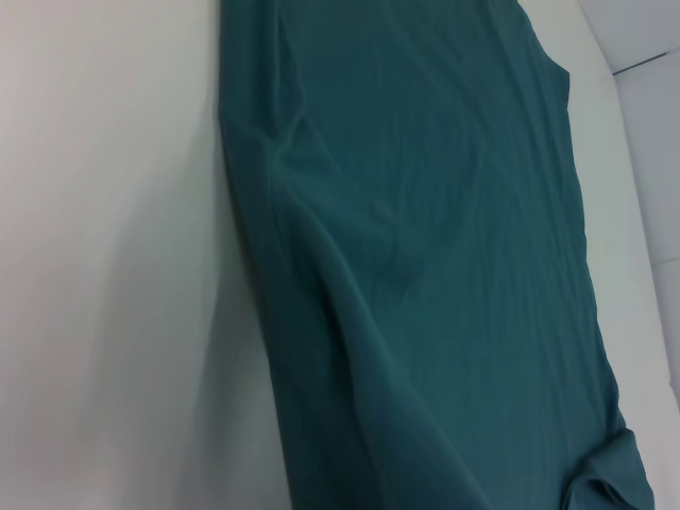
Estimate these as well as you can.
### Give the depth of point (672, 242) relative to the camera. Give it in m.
Roughly 0.992 meters.

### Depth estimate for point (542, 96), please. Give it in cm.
Somewhere near 66.2 centimeters.

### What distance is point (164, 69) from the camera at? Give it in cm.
Looks like 23.0 centimeters.

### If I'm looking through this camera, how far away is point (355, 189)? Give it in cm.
About 30.7 centimeters from the camera.

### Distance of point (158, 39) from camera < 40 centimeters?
yes

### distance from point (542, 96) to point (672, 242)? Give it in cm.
Around 46.9 centimeters, point to point.

